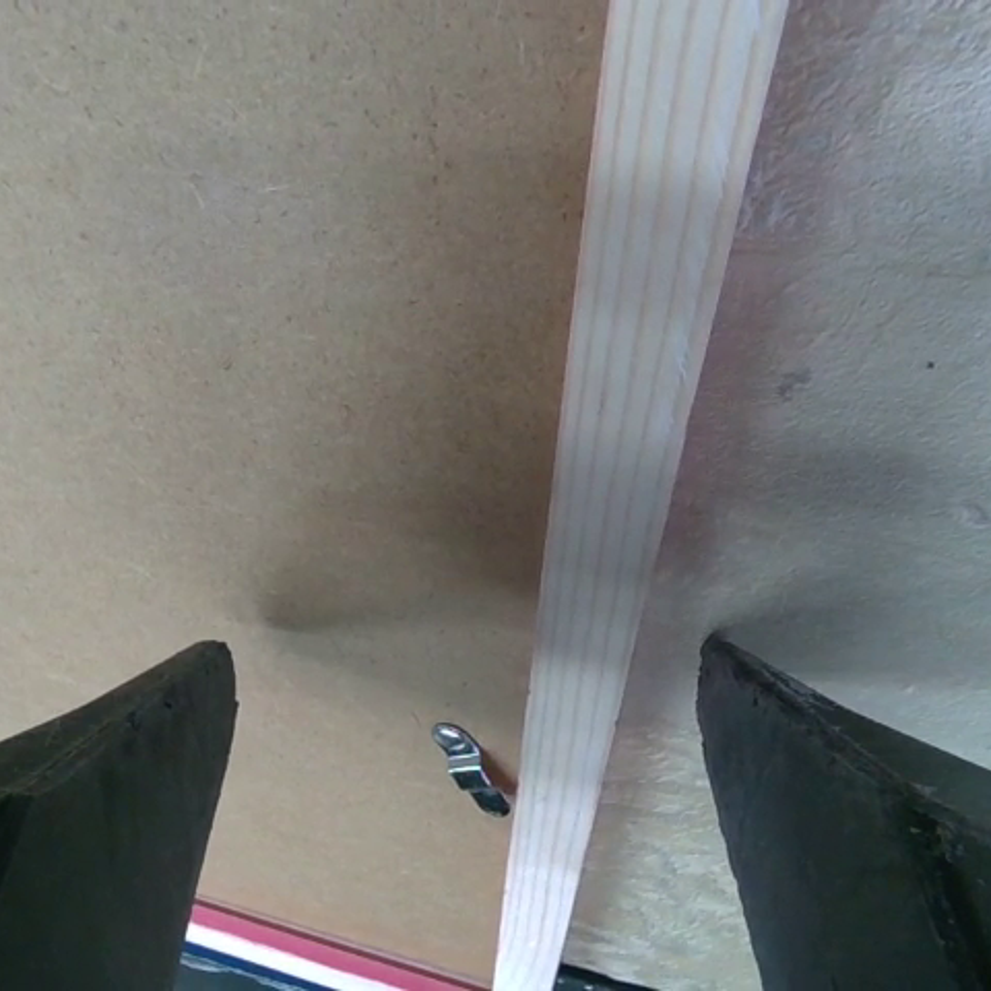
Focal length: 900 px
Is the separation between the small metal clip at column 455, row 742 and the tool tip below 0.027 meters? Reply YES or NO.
NO.
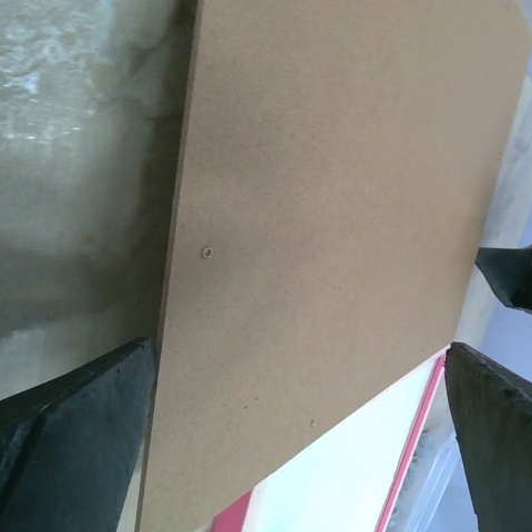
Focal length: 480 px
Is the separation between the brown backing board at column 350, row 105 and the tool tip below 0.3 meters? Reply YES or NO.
YES.
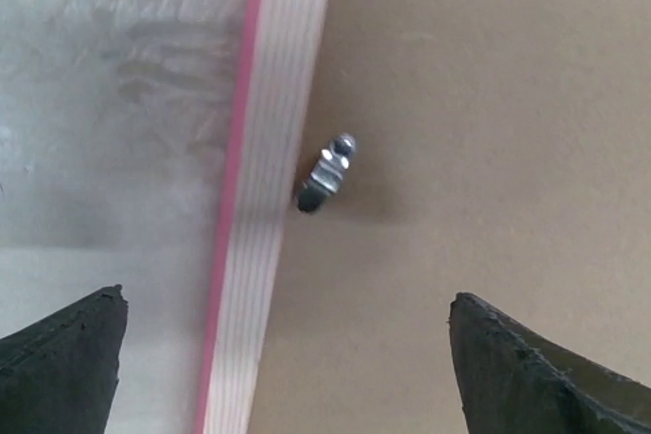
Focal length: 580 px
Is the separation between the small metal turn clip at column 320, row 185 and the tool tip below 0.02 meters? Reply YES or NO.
NO.
